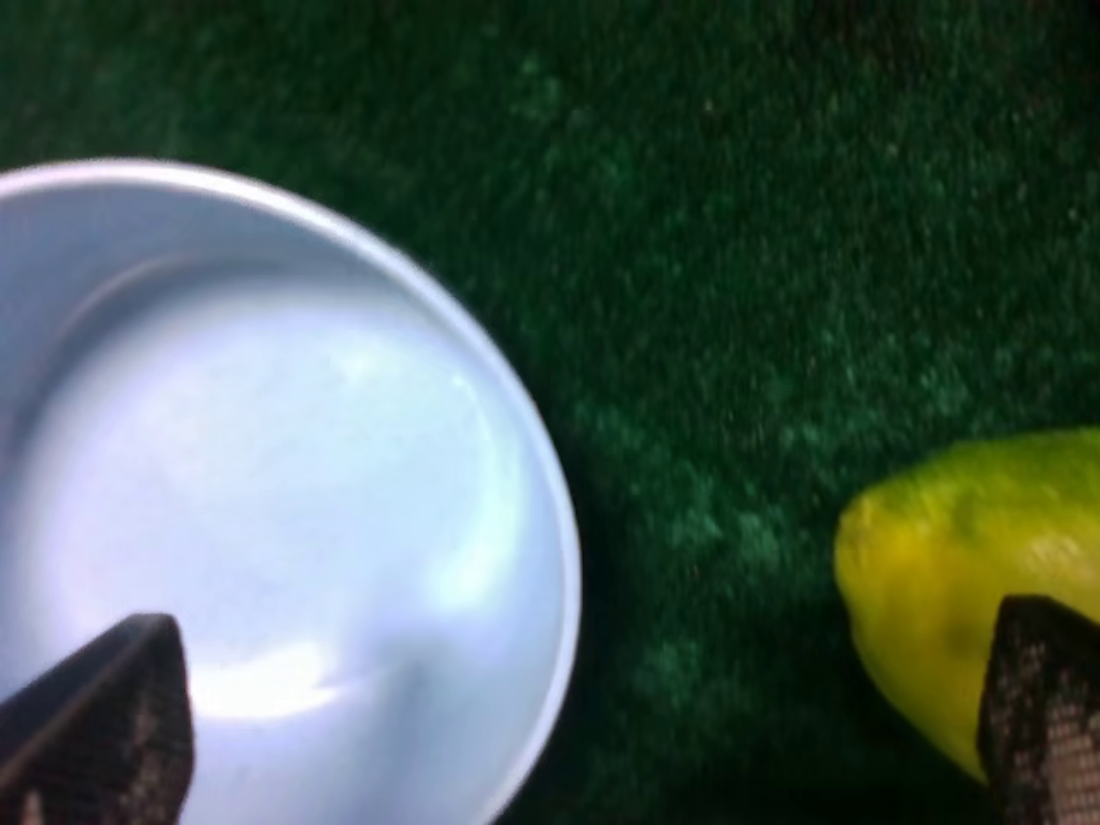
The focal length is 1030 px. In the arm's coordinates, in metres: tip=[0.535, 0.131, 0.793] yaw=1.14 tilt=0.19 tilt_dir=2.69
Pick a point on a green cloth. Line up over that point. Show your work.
Green cloth: pixel (774, 244)
Spot straight below the gripper: (577, 596)
Gap right in the image ≈ 0.036 m
Gap up in the image ≈ 0.047 m
Image right, in the arm's axes = (cos(yaw), sin(yaw)) = (cos(1.14), sin(1.14)) = (0.418, 0.909)
Image up, in the arm's axes = (-sin(yaw), cos(yaw)) = (-0.909, 0.418)
Move = gap right × image right + gap up × image up = 0.036 × (0.418, 0.909) + 0.047 × (-0.909, 0.418) = (-0.028, 0.052) m
New position = tip + move = (0.535, 0.131) + (-0.028, 0.052) = (0.507, 0.183) m
Distance to move = √((-0.028)² + 0.052²) = 0.059 m
Already lined up (within 0.02 m)? 0.059 ≥ 0.02, so no
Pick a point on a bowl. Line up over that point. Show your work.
Bowl: pixel (268, 442)
Spot straight below the gripper: (577, 596)
Gap right in the image ≈ -0.055 m
Gap up in the image ≈ 0.013 m
Image right, in the arm's axes = (cos(yaw), sin(yaw)) = (cos(1.14), sin(1.14)) = (0.418, 0.909)
Image up, in the arm's axes = (-sin(yaw), cos(yaw)) = (-0.909, 0.418)
Move = gap right × image right + gap up × image up = -0.055 × (0.418, 0.909) + 0.013 × (-0.909, 0.418) = (-0.035, -0.045) m
New position = tip + move = (0.535, 0.131) + (-0.035, -0.045) = (0.500, 0.086) m
Distance to move = √((-0.035)² + (-0.045)²) = 0.057 m
Already lined up (within 0.02 m)? 0.057 ≥ 0.02, so no
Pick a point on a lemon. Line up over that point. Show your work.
Lemon: pixel (990, 519)
Spot straight below the gripper: (577, 596)
Gap right in the image ≈ 0.061 m
Gap up in the image ≈ 0.009 m
Image right, in the arm's axes = (cos(yaw), sin(yaw)) = (cos(1.14), sin(1.14)) = (0.418, 0.909)
Image up, in the arm's axes = (-sin(yaw), cos(yaw)) = (-0.909, 0.418)
Move = gap right × image right + gap up × image up = 0.061 × (0.418, 0.909) + 0.009 × (-0.909, 0.418) = (0.017, 0.059) m
New position = tip + move = (0.535, 0.131) + (0.017, 0.059) = (0.552, 0.190) m
Distance to move = √(0.017² + 0.059²) = 0.061 m
Already lined up (within 0.02 m)? 0.061 ≥ 0.02, so no
